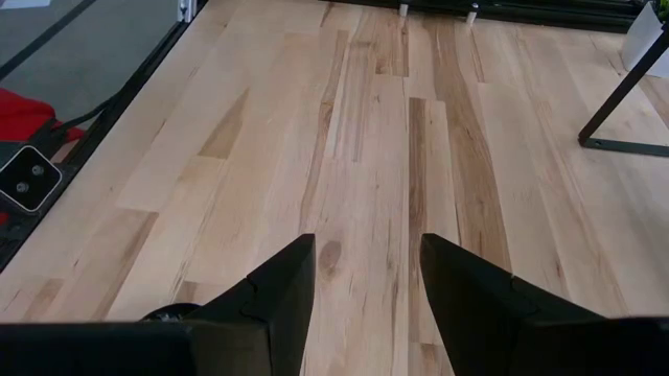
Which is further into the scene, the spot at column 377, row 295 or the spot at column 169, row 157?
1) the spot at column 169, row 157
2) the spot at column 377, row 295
1) the spot at column 169, row 157

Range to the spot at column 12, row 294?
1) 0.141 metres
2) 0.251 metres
2) 0.251 metres

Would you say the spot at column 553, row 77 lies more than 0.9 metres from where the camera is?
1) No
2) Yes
1) No

